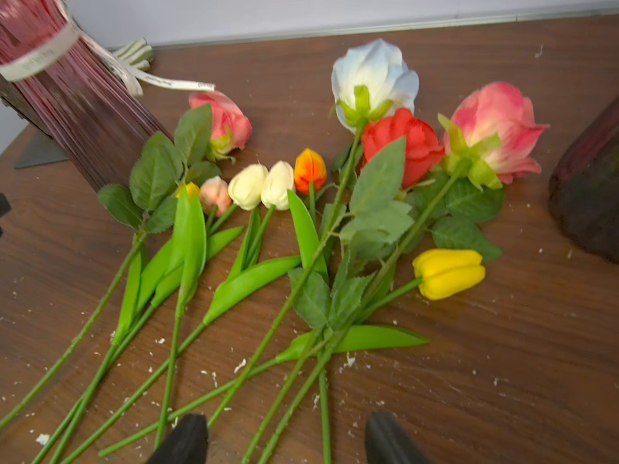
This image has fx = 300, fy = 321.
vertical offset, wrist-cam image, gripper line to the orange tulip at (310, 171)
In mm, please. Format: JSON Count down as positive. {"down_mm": -33}
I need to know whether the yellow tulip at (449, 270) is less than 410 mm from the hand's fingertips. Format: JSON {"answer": true}
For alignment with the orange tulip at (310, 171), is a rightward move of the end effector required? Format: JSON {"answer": true}
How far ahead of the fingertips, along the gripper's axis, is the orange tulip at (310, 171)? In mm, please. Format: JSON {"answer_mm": 231}
